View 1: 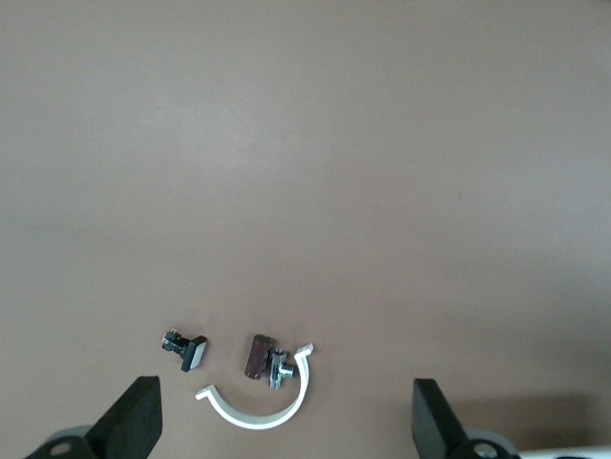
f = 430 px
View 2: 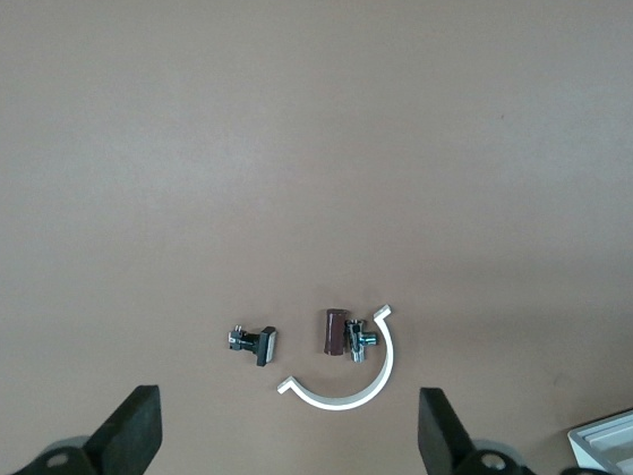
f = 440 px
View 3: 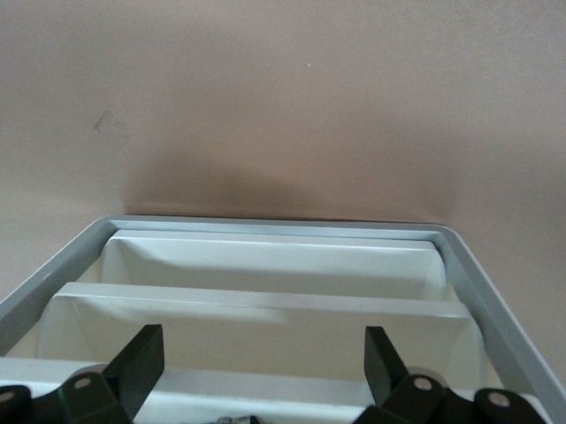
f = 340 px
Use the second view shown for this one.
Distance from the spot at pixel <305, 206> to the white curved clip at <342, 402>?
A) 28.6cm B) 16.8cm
A

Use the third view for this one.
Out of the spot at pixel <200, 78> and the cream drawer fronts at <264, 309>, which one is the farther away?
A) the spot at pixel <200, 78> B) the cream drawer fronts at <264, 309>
A

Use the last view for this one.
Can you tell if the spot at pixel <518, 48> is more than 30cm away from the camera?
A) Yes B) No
B

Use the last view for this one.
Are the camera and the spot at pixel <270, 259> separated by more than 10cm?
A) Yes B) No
A

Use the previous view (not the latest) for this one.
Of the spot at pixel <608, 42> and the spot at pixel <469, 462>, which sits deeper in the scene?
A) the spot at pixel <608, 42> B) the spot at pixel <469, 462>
A

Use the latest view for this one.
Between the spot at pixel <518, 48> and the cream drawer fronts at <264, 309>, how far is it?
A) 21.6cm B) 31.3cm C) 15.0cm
A

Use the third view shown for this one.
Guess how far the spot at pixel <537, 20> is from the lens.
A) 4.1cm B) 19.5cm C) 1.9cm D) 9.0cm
B

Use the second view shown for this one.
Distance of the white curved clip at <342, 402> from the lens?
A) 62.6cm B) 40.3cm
A

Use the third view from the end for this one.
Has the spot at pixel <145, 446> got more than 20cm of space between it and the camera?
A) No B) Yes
A

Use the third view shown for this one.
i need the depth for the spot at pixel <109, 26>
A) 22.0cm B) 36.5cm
A

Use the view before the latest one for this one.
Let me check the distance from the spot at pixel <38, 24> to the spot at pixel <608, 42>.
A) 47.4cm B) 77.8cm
B

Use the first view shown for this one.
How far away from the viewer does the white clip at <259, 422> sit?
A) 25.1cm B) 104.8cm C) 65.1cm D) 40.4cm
C

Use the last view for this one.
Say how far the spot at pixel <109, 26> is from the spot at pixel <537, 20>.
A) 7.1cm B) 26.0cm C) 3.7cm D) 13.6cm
B

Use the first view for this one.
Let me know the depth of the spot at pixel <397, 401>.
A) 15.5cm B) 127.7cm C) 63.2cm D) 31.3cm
C

